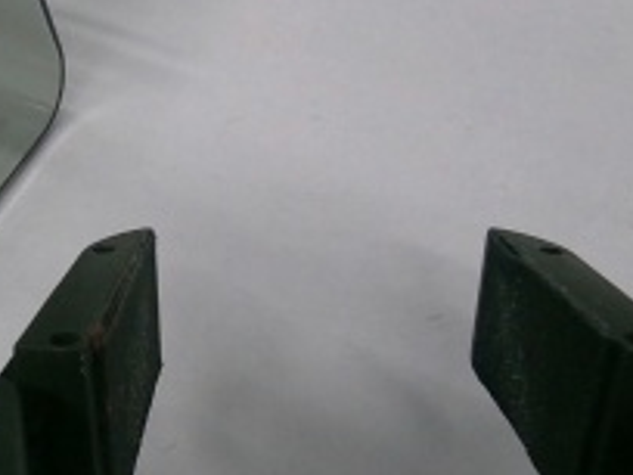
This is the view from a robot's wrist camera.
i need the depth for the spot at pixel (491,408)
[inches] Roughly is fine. Approx. 5 inches
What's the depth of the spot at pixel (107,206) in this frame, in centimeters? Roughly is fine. Approx. 14 centimeters
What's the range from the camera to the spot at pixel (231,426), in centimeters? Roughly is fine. Approx. 12 centimeters
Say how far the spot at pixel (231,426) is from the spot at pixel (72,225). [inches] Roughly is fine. Approx. 2 inches
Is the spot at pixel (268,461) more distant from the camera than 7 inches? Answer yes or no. No
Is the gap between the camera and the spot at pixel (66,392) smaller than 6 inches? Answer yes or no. Yes
